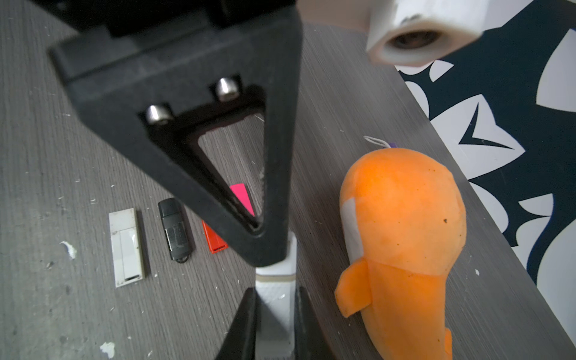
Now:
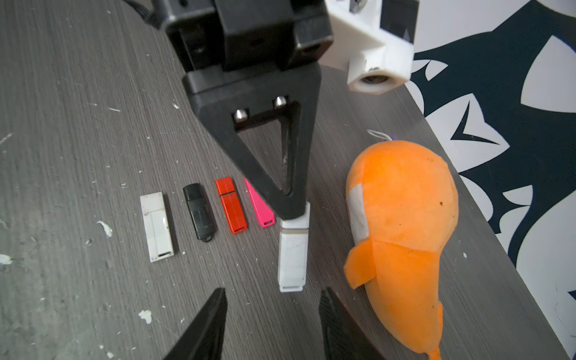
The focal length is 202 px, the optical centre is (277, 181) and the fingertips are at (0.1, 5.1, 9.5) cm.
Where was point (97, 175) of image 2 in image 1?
[64, 190]
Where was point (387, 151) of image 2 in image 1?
[383, 161]
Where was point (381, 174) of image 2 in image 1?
[376, 187]
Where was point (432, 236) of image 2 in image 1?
[435, 258]
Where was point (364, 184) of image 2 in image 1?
[357, 199]
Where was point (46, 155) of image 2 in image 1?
[11, 169]
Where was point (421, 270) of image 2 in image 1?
[424, 296]
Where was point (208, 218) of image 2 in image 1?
[184, 236]
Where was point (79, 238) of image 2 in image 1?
[38, 261]
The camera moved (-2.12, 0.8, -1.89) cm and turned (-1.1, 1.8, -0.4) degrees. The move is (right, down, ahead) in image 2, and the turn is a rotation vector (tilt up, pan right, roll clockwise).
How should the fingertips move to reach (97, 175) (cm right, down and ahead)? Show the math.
Match in image 1: (64, 190)
Lens distortion: small
Without the rotation = (64, 190) rotated by (1.1, -1.8, 0.4) degrees = (50, 185)
Disparity in x = 50 − 97 = -47 px
Pixels from centre = 50 − 277 = -227 px
Depth = (focal length × move right − pixels from centre × move ahead) ÷ disparity = (202 × (-2.12) − (-227) × (-1.89)) ÷ (-47) = (-428.24 − 429.03) ÷ (-47) = -857.27 ÷ (-47) = 18.2 cm
Right of the camera = (x − centre x) × depth ÷ focal length = (97 − 277) × 18.2 ÷ 202 = -16.2 cm
Down from the camera = (y − centre y) × depth ÷ focal length = (175 − 181) × 18.2 ÷ 202 = -0.5 cm
From the fingertips = (right, down, depth) − fingertips = (-16.2, -0.5, 18.2) − (0.1, 5.1, 9.5) = (-16.3, -5.6, 8.7) cm
Between the fingers? no
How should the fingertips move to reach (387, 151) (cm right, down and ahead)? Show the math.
Match in image 1: (383, 161)
Lens distortion: small
Without the rotation = (383, 161) rotated by (1.1, -1.8, 0.4) degrees = (375, 158)
Disparity in x = 375 − 387 = -12 px
Pixels from centre = 375 − 277 = 98 px
Depth = (focal length × move right − pixels from centre × move ahead) ÷ disparity = (202 × (-2.12) − 98 × (-1.89)) ÷ (-12) = (-428.24 − (-185.22)) ÷ (-12) = -243.02 ÷ (-12) = 20.3 cm
Right of the camera ≈ 11.1 cm
Down from the camera ≈ -2.8 cm
From the fingertips = (right, down, depth) − fingertips = (11.1, -2.8, 20.3) − (0.1, 5.1, 9.5) = (11.0, -7.9, 10.8) cm
Between the fingers? no
